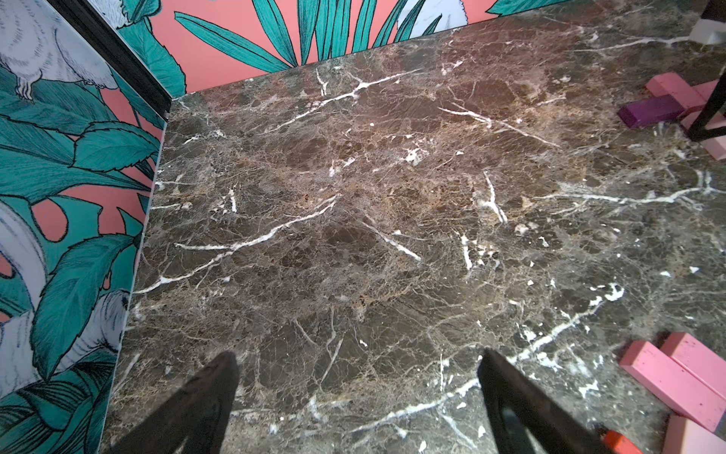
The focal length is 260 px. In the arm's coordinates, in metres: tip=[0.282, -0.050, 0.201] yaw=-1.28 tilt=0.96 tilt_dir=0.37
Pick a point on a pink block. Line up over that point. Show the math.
Pink block: at (646, 363)
Going straight down, the gripper lands at: (377, 363)
Error right in the image ≈ 0.236 m
Error up in the image ≈ 0.000 m
Image right, in the arm's axes = (cos(yaw), sin(yaw)) = (cos(-1.28), sin(-1.28)) = (0.287, -0.958)
Image up, in the arm's axes = (-sin(yaw), cos(yaw)) = (0.958, 0.287)
Move = error right × image right + error up × image up = 0.236 × (0.287, -0.958) + 0.000 × (0.958, 0.287) = (0.068, -0.226) m
Goal = tip + move = (0.282, -0.050) + (0.068, -0.226) = (0.350, -0.276) m
Length of the move = √(0.068² + (-0.226)²) = 0.236 m
Lined up already (within 0.02 m)? 0.236 ≥ 0.02, so no
